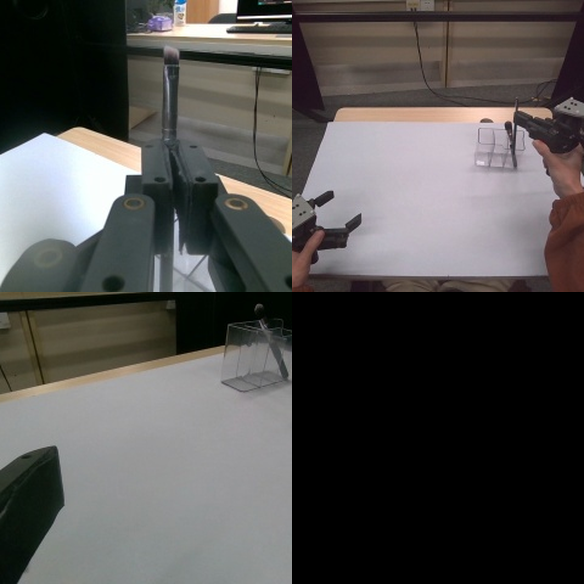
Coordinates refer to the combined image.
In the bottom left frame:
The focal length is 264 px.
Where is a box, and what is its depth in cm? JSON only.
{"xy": [251, 357], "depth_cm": 41.3}
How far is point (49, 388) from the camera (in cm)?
50.4
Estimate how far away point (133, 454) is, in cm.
30.0
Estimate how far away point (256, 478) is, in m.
0.268
